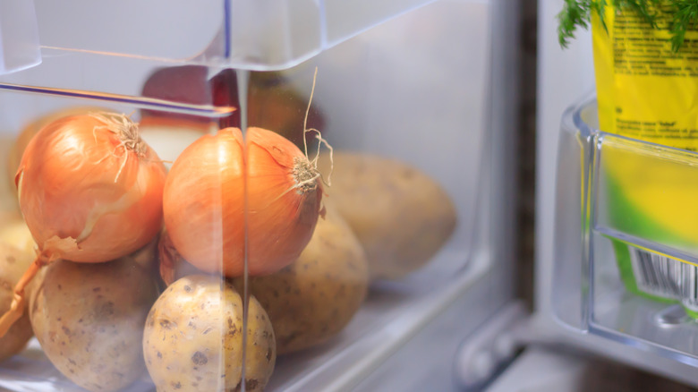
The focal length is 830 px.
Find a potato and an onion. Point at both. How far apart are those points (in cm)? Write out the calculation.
Potato: pixel (315, 286), depth ≈ 42.8 cm
Onion: pixel (225, 196), depth ≈ 37.1 cm
Offset across the image ≈ 6.0 cm
Depth offset = 42.8 - 37.1 = 5.7 cm
Distance = sqrt(offset across the image^2 + depth offset^2) = sqrt(6.0^2 + 5.7^2) = 8.3 cm
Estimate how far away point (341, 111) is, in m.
0.433
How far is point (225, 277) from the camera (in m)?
0.382
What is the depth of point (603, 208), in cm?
43.3
